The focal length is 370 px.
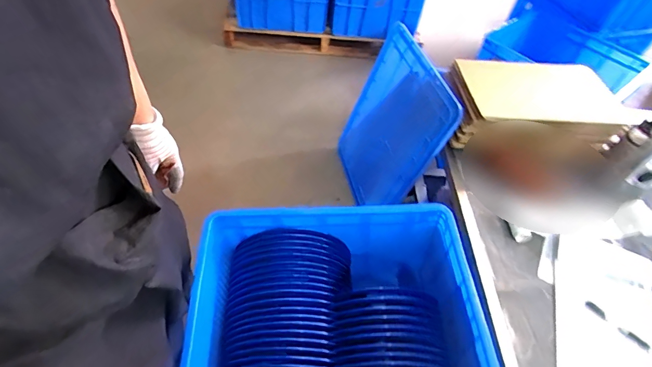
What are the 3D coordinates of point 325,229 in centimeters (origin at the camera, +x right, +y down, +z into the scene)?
(-0.2, 11.6, 94.9)

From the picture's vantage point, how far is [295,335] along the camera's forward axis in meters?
0.816

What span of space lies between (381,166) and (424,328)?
0.610 metres

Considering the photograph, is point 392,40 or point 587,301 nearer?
point 587,301

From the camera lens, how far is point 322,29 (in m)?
2.042

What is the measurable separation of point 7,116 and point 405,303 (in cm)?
78.9

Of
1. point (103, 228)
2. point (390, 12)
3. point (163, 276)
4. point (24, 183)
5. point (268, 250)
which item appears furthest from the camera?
point (390, 12)

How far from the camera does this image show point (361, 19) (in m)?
1.940

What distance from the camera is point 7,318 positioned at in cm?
33.5

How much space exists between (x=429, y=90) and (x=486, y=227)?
42.5 centimetres

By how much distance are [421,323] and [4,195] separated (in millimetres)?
771

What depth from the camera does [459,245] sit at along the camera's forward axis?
32.12 inches

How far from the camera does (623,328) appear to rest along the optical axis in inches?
29.86

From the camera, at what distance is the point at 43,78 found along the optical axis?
0.215 metres

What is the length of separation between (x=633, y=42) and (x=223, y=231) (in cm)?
194.5

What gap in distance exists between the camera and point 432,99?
1.074m

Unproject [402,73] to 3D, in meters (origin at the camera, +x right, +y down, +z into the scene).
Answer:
(0.247, -0.355, 1.209)

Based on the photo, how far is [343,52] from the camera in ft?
6.810

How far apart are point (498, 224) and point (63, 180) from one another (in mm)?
924

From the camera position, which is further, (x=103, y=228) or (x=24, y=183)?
(x=103, y=228)

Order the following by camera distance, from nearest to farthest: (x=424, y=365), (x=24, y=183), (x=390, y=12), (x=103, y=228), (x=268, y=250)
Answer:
1. (x=24, y=183)
2. (x=103, y=228)
3. (x=424, y=365)
4. (x=268, y=250)
5. (x=390, y=12)

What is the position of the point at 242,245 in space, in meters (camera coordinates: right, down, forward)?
(-0.219, 0.162, 0.984)

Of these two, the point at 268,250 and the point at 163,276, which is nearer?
the point at 163,276
